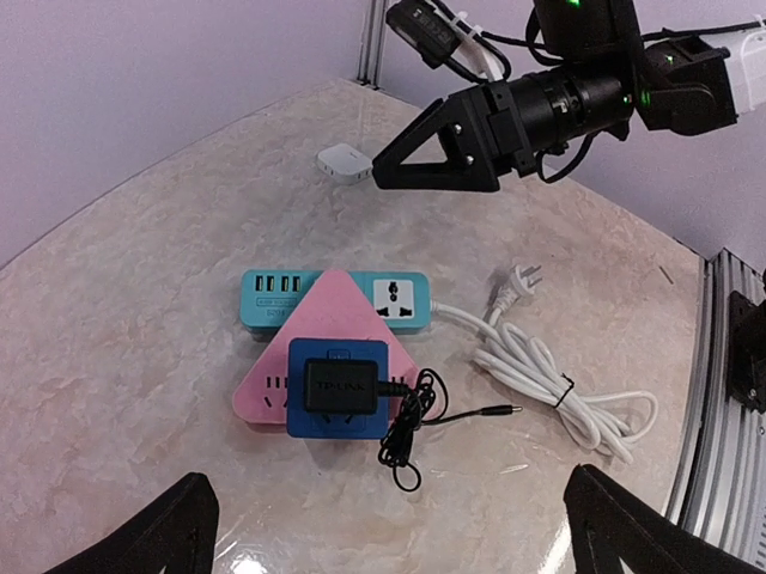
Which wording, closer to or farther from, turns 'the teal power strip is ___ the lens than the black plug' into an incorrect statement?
Closer to

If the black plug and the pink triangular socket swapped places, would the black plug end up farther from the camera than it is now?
Yes

